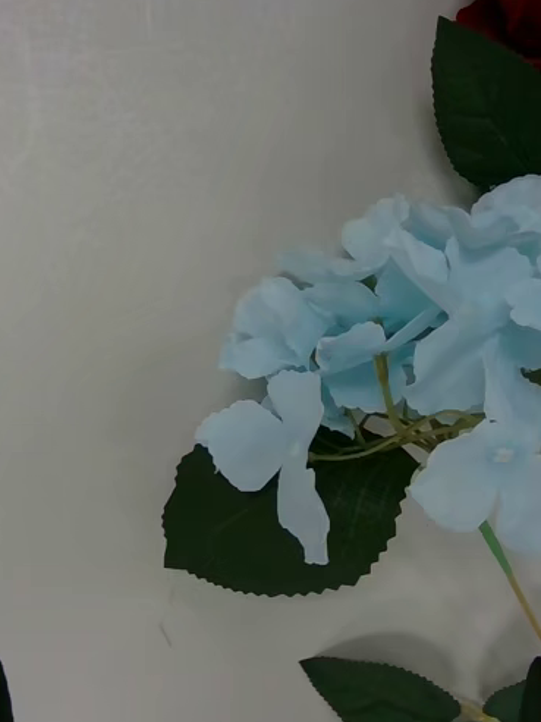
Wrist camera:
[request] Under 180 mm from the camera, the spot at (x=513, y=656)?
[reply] no
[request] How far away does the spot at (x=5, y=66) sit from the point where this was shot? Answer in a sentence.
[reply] In camera coordinates, the spot at (x=5, y=66) has a depth of 221 mm.
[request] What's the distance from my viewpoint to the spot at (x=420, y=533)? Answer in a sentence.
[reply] The spot at (x=420, y=533) lies at roughly 263 mm from the camera.
